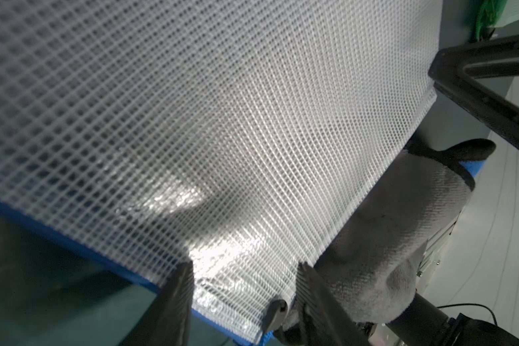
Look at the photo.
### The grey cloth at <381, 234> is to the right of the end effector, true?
yep

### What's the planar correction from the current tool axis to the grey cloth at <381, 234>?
right 93 mm, down 30 mm

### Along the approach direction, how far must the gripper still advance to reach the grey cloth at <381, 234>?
53 mm

